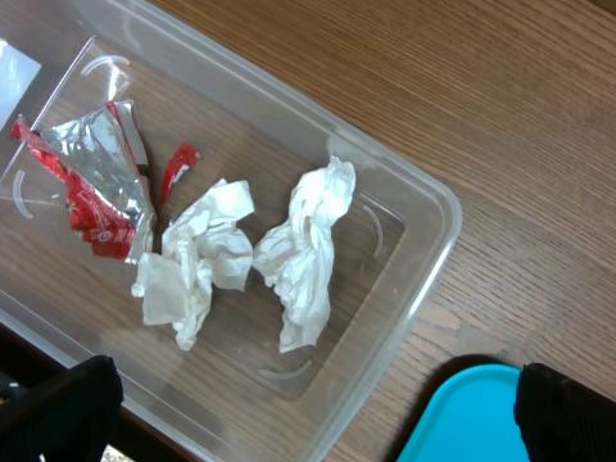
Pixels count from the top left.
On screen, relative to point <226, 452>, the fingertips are higher.
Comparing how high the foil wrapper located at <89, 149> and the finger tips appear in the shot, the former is higher.
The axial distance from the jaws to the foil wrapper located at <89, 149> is 235 millimeters.
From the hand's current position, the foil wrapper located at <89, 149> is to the left.
